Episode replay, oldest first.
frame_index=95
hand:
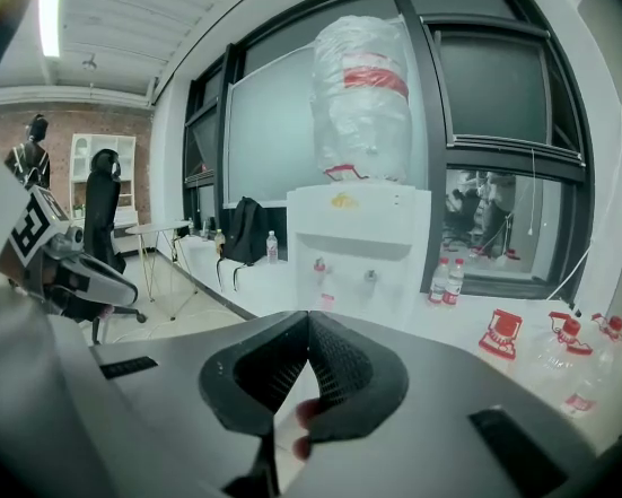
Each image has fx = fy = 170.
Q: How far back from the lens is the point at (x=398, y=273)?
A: Estimated at 32.3 cm.
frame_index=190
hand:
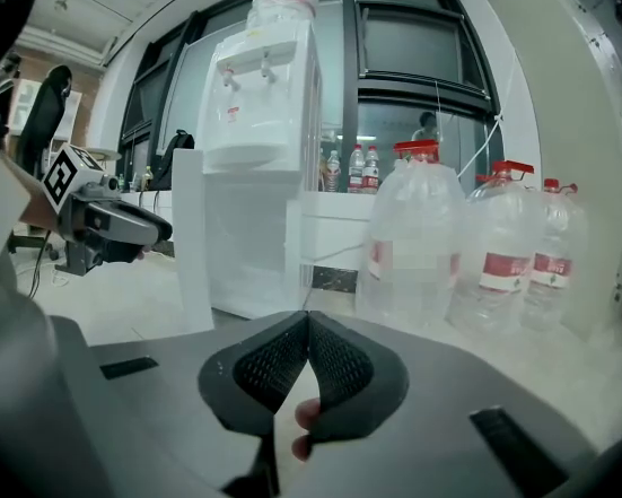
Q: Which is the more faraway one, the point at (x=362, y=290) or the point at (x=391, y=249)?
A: The point at (x=362, y=290), I'd say.
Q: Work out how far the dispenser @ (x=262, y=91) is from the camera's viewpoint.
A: 31.2 cm, roughly.
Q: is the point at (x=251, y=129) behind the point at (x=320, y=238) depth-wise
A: No.
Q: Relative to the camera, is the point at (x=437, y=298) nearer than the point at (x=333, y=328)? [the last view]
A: No.
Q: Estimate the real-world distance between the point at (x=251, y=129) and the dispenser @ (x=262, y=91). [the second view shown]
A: My estimate is 10.7 cm.
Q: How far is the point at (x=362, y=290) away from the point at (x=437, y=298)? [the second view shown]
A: The distance is about 19.8 cm.
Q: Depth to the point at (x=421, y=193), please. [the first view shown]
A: About 24.6 cm.
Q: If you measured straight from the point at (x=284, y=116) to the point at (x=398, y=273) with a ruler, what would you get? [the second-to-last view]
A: It comes to 125.4 cm.
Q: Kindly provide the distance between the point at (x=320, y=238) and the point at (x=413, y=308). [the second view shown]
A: Roughly 38.1 cm in a straight line.
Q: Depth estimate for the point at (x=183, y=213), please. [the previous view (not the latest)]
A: Roughly 193.4 cm from the viewpoint.
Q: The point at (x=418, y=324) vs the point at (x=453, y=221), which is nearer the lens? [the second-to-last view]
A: Should be the point at (x=418, y=324).
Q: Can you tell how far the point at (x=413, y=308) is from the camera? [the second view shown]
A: The camera is 37.9 cm from the point at (x=413, y=308).
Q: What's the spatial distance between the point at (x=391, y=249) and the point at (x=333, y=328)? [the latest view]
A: Somewhere around 34.9 cm.
